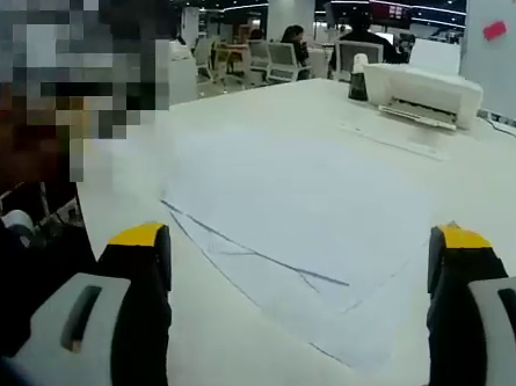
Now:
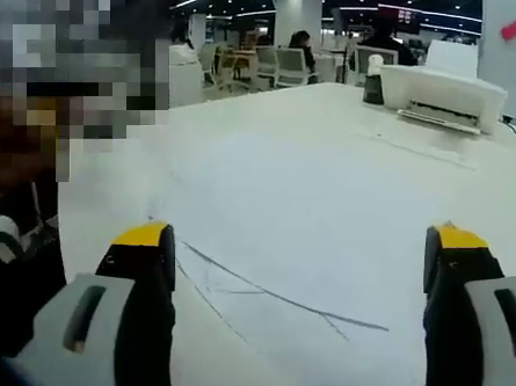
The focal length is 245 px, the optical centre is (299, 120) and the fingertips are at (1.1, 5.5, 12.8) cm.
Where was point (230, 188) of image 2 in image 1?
[226, 175]
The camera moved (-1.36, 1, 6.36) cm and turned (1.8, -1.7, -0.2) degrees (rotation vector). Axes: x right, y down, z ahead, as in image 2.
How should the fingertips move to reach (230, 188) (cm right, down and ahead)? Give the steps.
Match in image 1: (226, 175)
Lens distortion: small
Without the rotation = (226, 175) rotated by (-1.8, 1.7, 0.2) degrees = (233, 182)
Parallax in y = 182 - 188 = -6 px, too small to triangulate
Depth by eye ≈ 30.9 cm
Right of the camera ≈ -9.3 cm
Down from the camera ≈ 9.1 cm
Offset = (right, down, depth) - fingertips = (-9.3, 9.1, 30.9) - (1.1, 5.5, 12.8) = (-10.4, 3.6, 18.1) cm
Between the fingers? no
